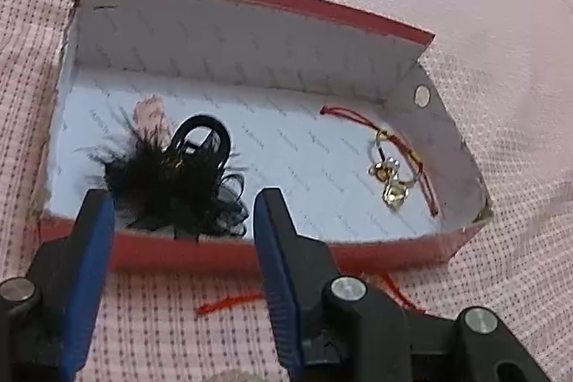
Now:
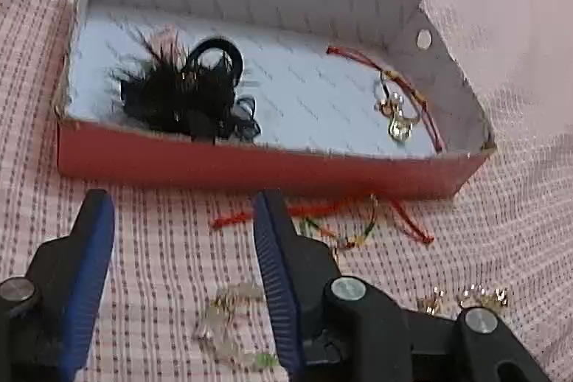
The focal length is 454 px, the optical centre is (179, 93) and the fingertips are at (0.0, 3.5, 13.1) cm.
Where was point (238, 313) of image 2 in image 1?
out of view
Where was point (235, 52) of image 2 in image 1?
[223, 130]
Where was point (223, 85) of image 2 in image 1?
[209, 169]
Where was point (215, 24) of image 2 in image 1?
[205, 87]
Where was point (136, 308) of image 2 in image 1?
out of view
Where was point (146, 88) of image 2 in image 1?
[130, 173]
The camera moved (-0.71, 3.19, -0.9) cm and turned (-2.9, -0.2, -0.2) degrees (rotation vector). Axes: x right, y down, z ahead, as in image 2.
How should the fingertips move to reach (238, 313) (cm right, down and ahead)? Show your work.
Match in image 1: out of view, so can't triangulate
Depth ≈ 19.2 cm
Right of the camera ≈ 2.7 cm
Down from the camera ≈ 10.2 cm
From the fingertips = (right, down, depth) − fingertips = (2.7, 10.2, 19.2) − (0.0, 3.5, 13.1) = (2.7, 6.7, 6.1) cm
Is that point where the fingertips would close? no
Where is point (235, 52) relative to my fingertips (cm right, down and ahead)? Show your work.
Match in image 1: (223, 130)
Lens distortion: small
With the camera's turn undone = (223, 130) rotated by (2.9, 0.2, 0.2) degrees = (224, 107)
Disparity in y = 107 − 52 = 55 px
Pixels from centre = 107 − 93 = 14 px
Depth = (focal length × move down − pixels from centre × move ahead) ÷ disparity = (454 × 3.19 − 14 × (-0.9)) ÷ 55 = (1448.26 − (-12.6)) ÷ 55 = 1460.86 ÷ 55 = 26.6 cm
Right of the camera = (x − centre x) × depth ÷ focal length = (235 − 179) × 26.6 ÷ 454 = 3.3 cm
Down from the camera = (y − centre y) × depth ÷ focal length = (52 − 93) × 26.6 ÷ 454 = -2.4 cm
From the fingertips = (right, down, depth) − fingertips = (3.3, -2.4, 26.6) − (0.0, 3.5, 13.1) = (3.3, -5.9, 13.5) cm
Is that point where the fingertips would close? no
